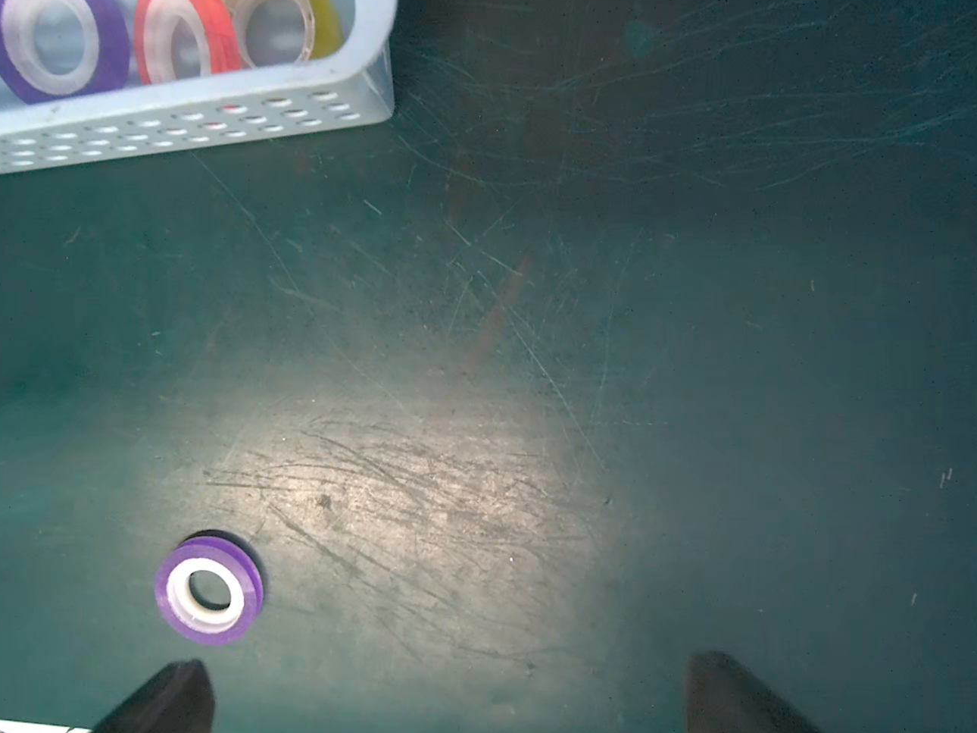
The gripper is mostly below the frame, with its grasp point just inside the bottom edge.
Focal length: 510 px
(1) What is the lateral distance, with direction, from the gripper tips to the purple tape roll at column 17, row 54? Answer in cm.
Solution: Maybe 17.5 cm left.
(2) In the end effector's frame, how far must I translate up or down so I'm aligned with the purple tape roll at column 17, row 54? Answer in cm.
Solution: It's 11.8 cm up in the gripper's frame.
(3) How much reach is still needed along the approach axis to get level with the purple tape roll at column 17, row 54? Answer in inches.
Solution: Estimated 7.3 in.
